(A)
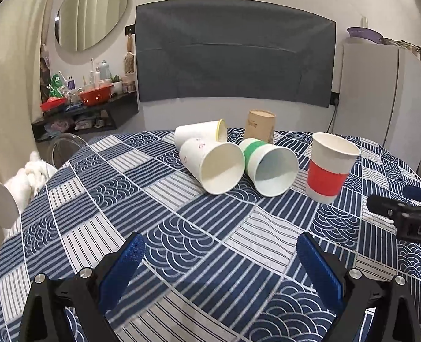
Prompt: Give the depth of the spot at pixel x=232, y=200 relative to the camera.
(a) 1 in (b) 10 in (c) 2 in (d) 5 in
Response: b

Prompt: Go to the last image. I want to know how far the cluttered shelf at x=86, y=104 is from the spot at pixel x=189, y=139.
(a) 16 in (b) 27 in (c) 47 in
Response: b

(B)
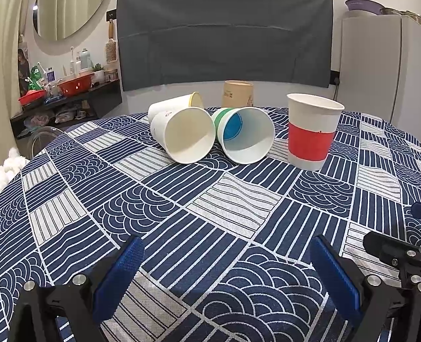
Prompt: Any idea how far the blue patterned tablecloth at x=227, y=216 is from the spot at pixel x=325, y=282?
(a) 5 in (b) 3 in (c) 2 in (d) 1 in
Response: a

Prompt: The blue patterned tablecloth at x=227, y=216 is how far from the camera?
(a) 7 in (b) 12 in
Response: a

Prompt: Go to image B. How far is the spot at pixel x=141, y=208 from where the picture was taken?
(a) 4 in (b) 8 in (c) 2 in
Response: b

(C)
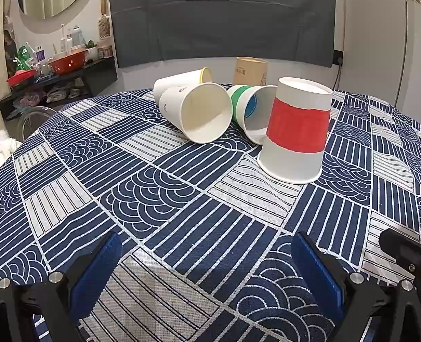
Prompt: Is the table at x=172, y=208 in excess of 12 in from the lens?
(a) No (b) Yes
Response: a

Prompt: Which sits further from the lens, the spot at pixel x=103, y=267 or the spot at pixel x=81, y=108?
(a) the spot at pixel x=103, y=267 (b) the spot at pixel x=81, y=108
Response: b

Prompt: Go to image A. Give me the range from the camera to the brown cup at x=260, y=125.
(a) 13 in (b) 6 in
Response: a

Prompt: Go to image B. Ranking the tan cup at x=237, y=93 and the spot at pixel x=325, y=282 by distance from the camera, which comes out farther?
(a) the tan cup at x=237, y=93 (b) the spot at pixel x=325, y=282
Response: a

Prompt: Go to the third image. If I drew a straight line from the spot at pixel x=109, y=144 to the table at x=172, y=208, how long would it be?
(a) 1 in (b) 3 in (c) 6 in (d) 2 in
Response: c

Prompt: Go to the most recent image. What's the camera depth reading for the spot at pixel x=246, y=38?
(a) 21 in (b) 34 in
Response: b

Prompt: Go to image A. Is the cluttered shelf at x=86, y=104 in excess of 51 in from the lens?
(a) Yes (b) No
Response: b

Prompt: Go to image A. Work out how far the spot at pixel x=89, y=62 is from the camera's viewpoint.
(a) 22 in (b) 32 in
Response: b

